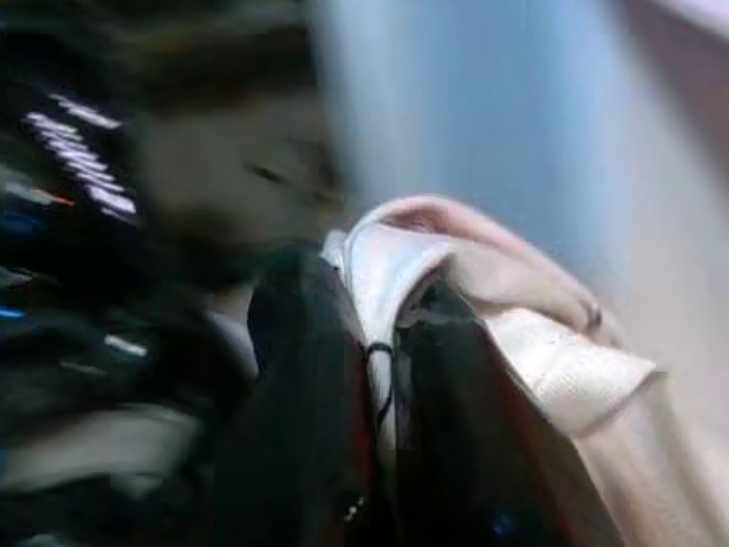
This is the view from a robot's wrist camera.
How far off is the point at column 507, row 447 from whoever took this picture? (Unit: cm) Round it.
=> 6 cm.
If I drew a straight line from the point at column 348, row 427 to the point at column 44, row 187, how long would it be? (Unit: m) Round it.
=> 0.71 m.
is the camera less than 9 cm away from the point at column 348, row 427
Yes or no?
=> Yes.
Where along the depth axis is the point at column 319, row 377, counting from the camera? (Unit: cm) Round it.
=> 7 cm.
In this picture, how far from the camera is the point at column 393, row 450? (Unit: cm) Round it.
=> 7 cm.
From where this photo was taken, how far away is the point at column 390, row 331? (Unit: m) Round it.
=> 0.08 m.
